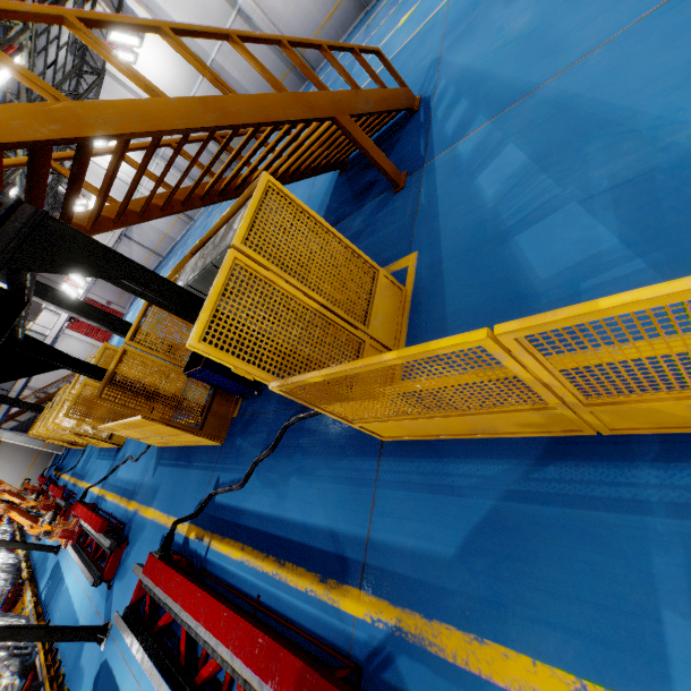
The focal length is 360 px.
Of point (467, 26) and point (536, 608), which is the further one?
point (467, 26)

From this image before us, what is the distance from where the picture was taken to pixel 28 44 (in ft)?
37.6

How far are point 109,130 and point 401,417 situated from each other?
352cm

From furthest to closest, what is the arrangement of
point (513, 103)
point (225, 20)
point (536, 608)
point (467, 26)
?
point (225, 20)
point (467, 26)
point (513, 103)
point (536, 608)

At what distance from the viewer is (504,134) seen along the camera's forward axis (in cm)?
475

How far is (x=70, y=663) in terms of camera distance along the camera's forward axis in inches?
290

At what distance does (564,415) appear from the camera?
2399mm

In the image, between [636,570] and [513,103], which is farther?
[513,103]

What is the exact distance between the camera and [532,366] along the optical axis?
1861mm

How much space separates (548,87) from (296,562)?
21.1 ft

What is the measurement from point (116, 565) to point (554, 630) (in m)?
8.77

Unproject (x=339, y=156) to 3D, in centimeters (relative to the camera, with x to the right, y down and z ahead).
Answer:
(-15, -422, 805)

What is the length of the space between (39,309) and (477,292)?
42.7 m

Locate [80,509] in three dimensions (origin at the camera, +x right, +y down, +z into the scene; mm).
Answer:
(-7420, 4579, 10105)

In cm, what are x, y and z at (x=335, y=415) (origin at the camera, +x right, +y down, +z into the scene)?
(-10, 66, 347)

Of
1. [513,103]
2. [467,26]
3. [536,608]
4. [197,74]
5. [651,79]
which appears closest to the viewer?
[536,608]

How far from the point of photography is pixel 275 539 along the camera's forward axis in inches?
176

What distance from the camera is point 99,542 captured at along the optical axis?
28.1ft

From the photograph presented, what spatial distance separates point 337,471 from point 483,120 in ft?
17.3

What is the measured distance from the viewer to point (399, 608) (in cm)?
299

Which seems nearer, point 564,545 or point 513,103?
point 564,545

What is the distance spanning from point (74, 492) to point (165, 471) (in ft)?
34.3

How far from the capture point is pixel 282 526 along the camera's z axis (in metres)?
4.50
